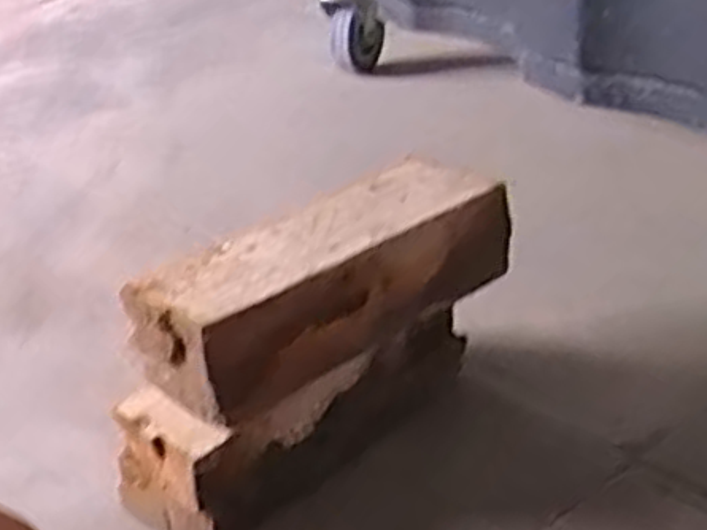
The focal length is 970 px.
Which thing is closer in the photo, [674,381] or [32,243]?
[674,381]

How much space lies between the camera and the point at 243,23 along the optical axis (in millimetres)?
1135

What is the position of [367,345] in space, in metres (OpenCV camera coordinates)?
(0.006, 0.037, 0.445)

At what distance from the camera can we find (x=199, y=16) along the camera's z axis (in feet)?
3.864

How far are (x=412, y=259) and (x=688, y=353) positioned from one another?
175 mm

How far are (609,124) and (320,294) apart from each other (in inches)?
18.31

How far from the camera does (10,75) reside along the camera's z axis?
3.446 ft

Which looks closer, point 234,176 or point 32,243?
point 32,243

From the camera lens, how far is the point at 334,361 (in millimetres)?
427

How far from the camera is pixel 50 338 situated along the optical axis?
57.2cm

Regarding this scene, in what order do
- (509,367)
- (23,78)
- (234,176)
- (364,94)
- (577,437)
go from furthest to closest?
(23,78), (364,94), (234,176), (509,367), (577,437)

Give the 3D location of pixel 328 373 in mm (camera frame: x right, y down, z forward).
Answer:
(-12, 48, 426)

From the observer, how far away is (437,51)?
947mm

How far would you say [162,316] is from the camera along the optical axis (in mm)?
387

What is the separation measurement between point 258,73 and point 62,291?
1.387ft

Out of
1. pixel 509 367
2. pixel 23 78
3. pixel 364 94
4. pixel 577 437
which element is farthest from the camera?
pixel 23 78

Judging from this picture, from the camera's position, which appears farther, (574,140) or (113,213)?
(574,140)

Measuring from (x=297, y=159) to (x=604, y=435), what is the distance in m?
0.409

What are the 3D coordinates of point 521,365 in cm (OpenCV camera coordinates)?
(8.7, 5.3, 51.9)

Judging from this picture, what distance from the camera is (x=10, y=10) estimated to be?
1.311 m

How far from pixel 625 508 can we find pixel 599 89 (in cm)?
24.6

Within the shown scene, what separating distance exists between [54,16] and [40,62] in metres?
0.195

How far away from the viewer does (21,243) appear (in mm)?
699
